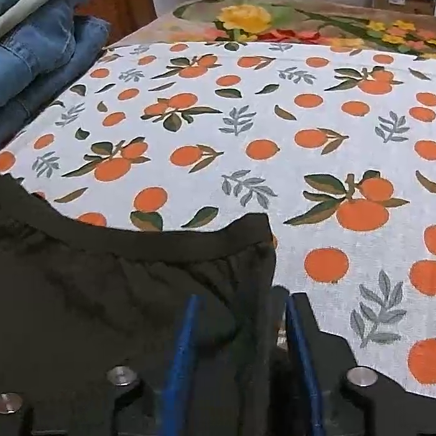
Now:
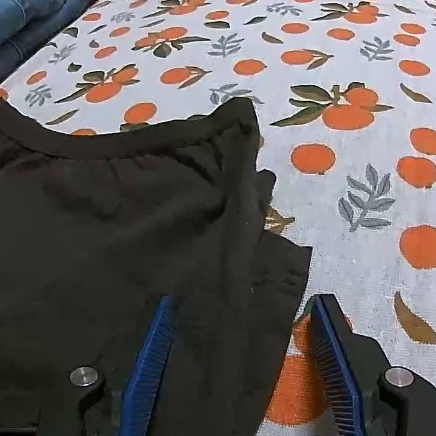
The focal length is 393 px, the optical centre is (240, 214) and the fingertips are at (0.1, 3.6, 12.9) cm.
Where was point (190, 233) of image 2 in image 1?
[201, 352]
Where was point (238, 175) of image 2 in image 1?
[255, 305]
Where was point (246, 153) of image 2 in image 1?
[262, 276]
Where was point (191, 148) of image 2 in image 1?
[206, 265]
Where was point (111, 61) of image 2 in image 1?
[120, 131]
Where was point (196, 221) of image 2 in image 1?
[210, 344]
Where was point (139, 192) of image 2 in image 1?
[152, 308]
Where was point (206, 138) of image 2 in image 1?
[222, 256]
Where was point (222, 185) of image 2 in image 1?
[237, 310]
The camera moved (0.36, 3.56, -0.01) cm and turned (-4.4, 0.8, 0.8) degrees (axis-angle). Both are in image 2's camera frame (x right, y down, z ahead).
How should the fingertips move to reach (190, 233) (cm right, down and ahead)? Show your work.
Match in image 1: (201, 352)
Lens distortion: small
Without the rotation = (201, 352) rotated by (4.4, -0.8, -0.8) degrees = (198, 320)
Parallax in y = 320 - 233 = 87 px
Pixels from centre = 320 - 214 = 106 px
Depth = (focal length * move down - pixels from centre * move ahead) / parallax = (393 * 3.56 - 106 * (-0.01)) / 87 = (1399.08 - (-1.06)) / 87 = 1400.14 / 87 = 16.1 cm
Right of the camera = (x - centre x) * depth / focal length = (190 - 240) * 16.1 / 393 = -2.0 cm
Down from the camera = (y - centre y) * depth / focal length = (233 - 214) * 16.1 / 393 = 0.8 cm
Offset = (right, down, depth) - fingertips = (-2.0, 0.8, 16.1) - (0.1, 3.6, 12.9) = (-2.1, -2.8, 3.2) cm
Would the fingertips close on that exact spot? no
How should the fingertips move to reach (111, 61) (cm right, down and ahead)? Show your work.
Match in image 1: (120, 131)
Lens distortion: too large to triangulate
Depth ~ 27.9 cm
Right of the camera ~ -10.0 cm
Down from the camera ~ -11.9 cm
Offset = (right, down, depth) - fingertips = (-10.0, -11.9, 27.9) - (0.1, 3.6, 12.9) = (-10.1, -15.5, 15.0) cm
Would the fingertips close on that exact spot? no
